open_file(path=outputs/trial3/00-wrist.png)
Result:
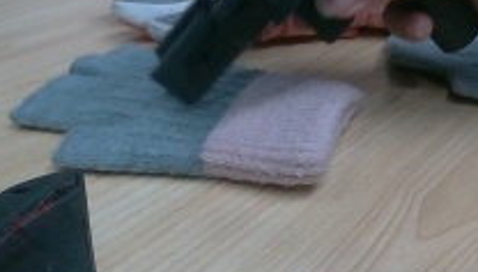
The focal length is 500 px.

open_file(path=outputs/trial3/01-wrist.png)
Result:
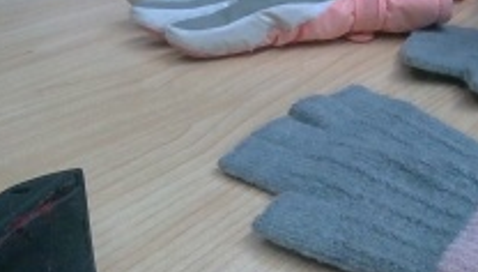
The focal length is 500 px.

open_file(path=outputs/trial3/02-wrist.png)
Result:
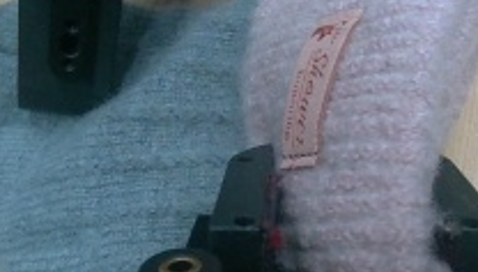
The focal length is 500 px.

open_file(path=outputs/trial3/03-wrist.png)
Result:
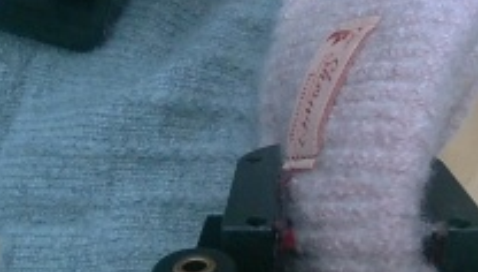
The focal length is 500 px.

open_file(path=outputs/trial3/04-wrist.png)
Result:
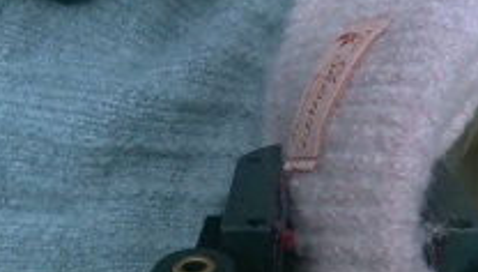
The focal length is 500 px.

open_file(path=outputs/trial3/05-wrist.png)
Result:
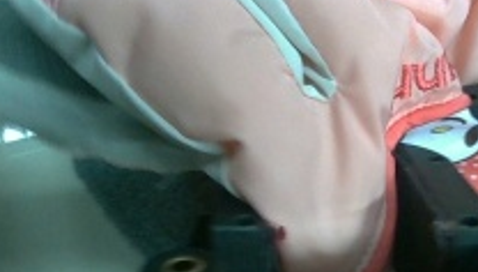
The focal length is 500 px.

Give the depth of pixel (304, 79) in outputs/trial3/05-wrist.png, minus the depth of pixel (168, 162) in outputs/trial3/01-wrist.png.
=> -15.3cm.
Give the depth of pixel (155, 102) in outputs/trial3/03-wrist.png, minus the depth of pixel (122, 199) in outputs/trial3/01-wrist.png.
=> -7.6cm.
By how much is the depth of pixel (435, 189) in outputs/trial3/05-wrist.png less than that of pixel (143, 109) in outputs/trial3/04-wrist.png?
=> 4.7cm.
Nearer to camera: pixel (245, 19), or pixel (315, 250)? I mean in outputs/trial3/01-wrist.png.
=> Pixel (315, 250).
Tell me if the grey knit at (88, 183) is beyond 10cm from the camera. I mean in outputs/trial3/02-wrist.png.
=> Yep.
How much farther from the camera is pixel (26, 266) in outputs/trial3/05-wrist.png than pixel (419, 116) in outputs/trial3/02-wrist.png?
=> 6.5cm.
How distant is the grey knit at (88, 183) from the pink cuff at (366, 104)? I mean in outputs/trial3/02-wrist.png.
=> Approximately 7.6cm.
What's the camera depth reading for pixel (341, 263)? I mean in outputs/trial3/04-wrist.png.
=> Approximately 8.1cm.
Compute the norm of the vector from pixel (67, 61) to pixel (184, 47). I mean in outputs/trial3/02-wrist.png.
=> Approximately 3.6cm.
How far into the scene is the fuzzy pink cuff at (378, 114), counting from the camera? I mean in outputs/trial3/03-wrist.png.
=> Approximately 8.9cm.
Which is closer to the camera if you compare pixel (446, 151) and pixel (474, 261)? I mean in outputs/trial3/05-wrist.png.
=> Pixel (474, 261).
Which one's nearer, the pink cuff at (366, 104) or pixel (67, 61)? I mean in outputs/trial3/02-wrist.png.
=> The pink cuff at (366, 104).
